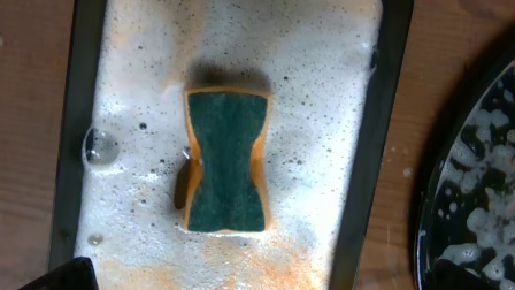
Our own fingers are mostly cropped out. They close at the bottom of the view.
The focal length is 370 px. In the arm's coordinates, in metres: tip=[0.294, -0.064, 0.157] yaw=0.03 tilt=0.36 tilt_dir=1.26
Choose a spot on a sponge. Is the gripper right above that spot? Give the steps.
Sponge: pixel (225, 161)
Going straight down, the gripper lands at: (232, 177)
Gap right in the picture ≈ -0.004 m
Gap up in the picture ≈ 0.009 m
Picture right, in the arm's axes = (cos(yaw), sin(yaw)) = (cos(0.03), sin(0.03)) = (1.000, 0.030)
Picture up, in the arm's axes = (-sin(yaw), cos(yaw)) = (-0.030, 1.000)
Move = gap right × picture right + gap up × picture up = -0.004 × (1.000, 0.030) + 0.009 × (-0.030, 1.000) = (-0.004, 0.009) m
New position = tip + move = (0.294, -0.064) + (-0.004, 0.009) = (0.290, -0.055) m
Length of the move = √((-0.004)² + 0.009²) = 0.010 m
Lined up (within 0.02 m)? 0.010 < 0.02, so yes
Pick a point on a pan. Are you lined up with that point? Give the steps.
Pan: pixel (364, 158)
Going straight down, the gripper lands at: (232, 177)
Gap right in the picture ≈ 0.093 m
Gap up in the picture ≈ 0.008 m
Picture right, in the arm's axes = (cos(yaw), sin(yaw)) = (cos(0.03), sin(0.03)) = (1.000, 0.030)
Picture up, in the arm's axes = (-sin(yaw), cos(yaw)) = (-0.030, 1.000)
Move = gap right × picture right + gap up × picture up = 0.093 × (1.000, 0.030) + 0.008 × (-0.030, 1.000) = (0.093, 0.011) m
New position = tip + move = (0.294, -0.064) + (0.093, 0.011) = (0.387, -0.053) m
Length of the move = √(0.093² + 0.011²) = 0.094 m
Lined up (within 0.02 m)? 0.094 ≥ 0.02, so no
